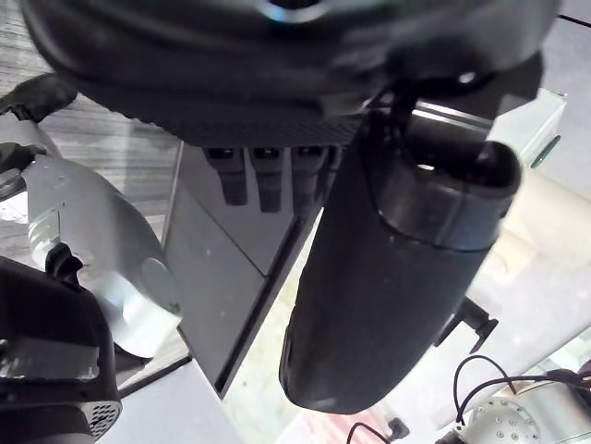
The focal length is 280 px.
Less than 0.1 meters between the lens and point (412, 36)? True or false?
True
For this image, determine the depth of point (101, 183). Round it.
0.27 meters
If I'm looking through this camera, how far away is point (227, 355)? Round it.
0.62 meters
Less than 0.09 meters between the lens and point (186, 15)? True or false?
True
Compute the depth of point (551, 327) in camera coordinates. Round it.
0.63 meters
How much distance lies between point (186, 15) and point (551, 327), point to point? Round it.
0.85 meters
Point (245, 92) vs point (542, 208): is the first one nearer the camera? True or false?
True
